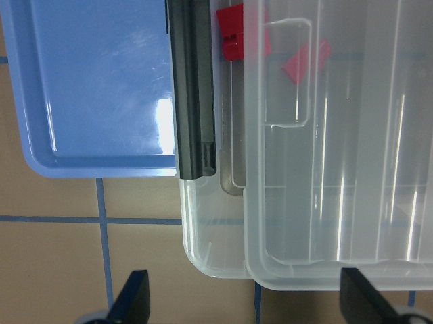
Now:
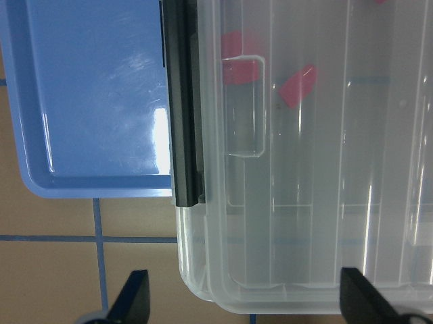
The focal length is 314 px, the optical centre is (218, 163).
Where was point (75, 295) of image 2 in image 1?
[79, 276]
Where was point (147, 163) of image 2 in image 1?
[151, 143]
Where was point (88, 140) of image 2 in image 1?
[91, 119]
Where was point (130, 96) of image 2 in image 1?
[134, 74]
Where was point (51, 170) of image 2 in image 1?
[54, 150]
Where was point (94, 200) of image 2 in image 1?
[97, 179]
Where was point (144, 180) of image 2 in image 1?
[148, 160]
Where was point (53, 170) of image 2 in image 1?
[56, 150]
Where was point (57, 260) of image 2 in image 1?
[61, 241]
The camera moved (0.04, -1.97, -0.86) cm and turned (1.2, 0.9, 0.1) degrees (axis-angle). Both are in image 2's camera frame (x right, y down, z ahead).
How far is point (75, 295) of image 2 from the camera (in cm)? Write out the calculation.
Match in image 1: (79, 276)
Lens distortion: small
With the camera's turn undone = (79, 276) rotated by (-1.2, -0.9, -0.1) degrees = (72, 285)
Disparity in y = 285 − 295 = -10 px
Pixels from centre = 285 − 163 = 122 px
Depth = (focal length × move down − pixels from centre × move ahead) / disparity = (314 × (-1.97) − 122 × (-0.86)) / (-10) = (-618.58 − (-104.92)) / (-10) = -513.66 / (-10) = 51.4 cm
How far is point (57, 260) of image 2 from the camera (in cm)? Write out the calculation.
Match in image 1: (61, 241)
Lens distortion: small
With the camera's turn undone = (61, 241) rotated by (-1.2, -0.9, -0.1) degrees = (54, 249)
Disparity in y = 249 − 260 = -11 px
Pixels from centre = 249 − 163 = 86 px
Depth = (focal length × move down − pixels from centre × move ahead) / disparity = (314 × (-1.97) − 86 × (-0.86)) / (-11) = (-618.58 − (-73.96)) / (-11) = -544.62 / (-11) = 49.5 cm
